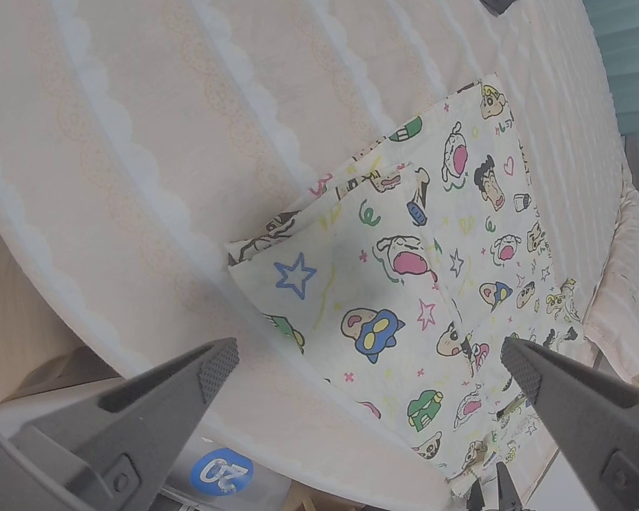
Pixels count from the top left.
I'd like the distance from the camera to the surface at (347, 312). In centimetres, please. Leave out the unit.
Answer:
18.6
From the surface at (551, 207), how far is the surface at (360, 263) (centimetres)? Leave out the unit.
Answer:
37.1
Can you tell how far the surface at (445, 108) is from the camera (centimetres)? Leave out the unit.
Answer:
20.5
Depth-wise, which is further back, the surface at (360, 263) or the surface at (164, 250)?
Answer:
surface at (360, 263)
What's the depth of the surface at (426, 370) in this frame (centimetres)? Leave out the unit.
Answer:
23.4
